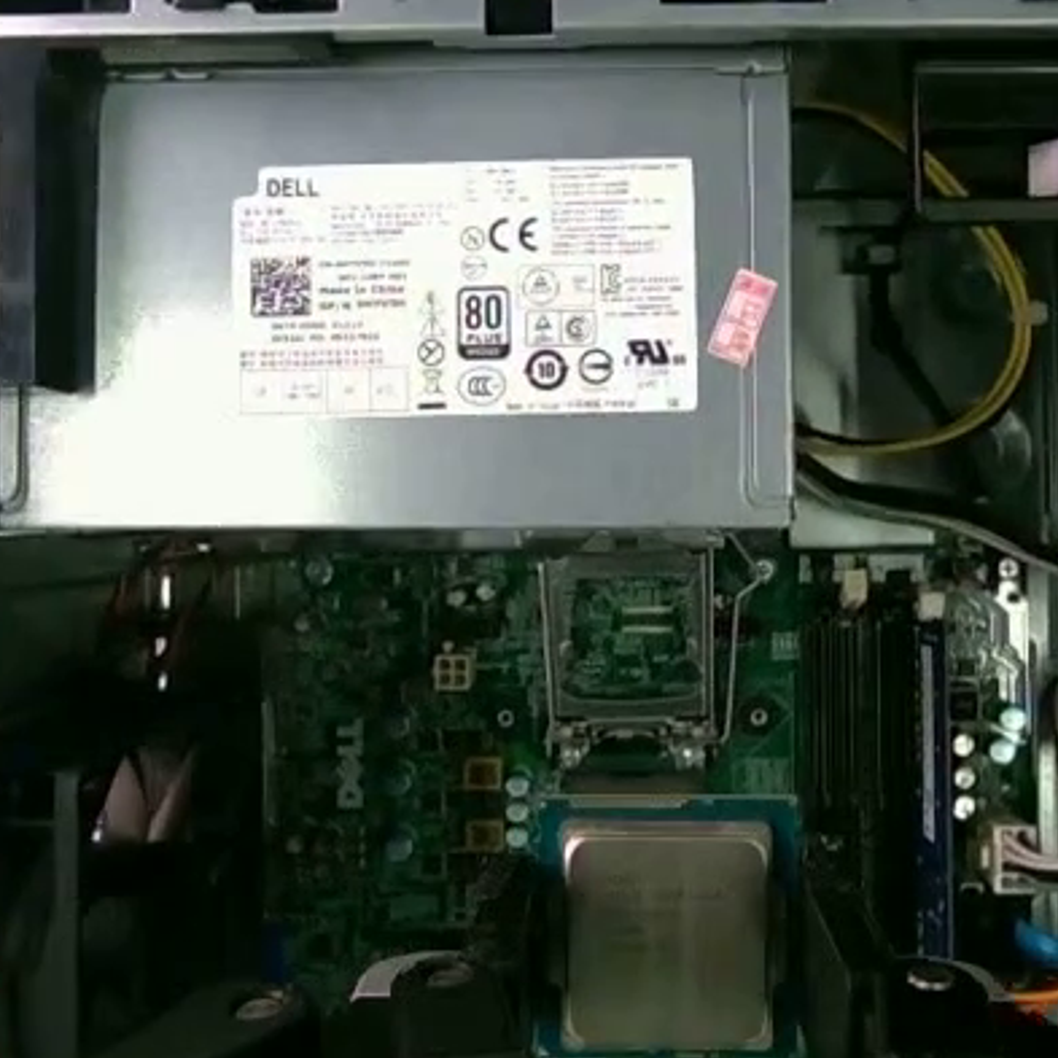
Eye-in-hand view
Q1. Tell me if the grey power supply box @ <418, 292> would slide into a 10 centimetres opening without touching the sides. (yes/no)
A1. yes

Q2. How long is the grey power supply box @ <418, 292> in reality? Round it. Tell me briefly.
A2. Around 11 centimetres, longest side.

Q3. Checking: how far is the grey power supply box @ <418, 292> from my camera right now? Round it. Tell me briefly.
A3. 18 centimetres from the camera.

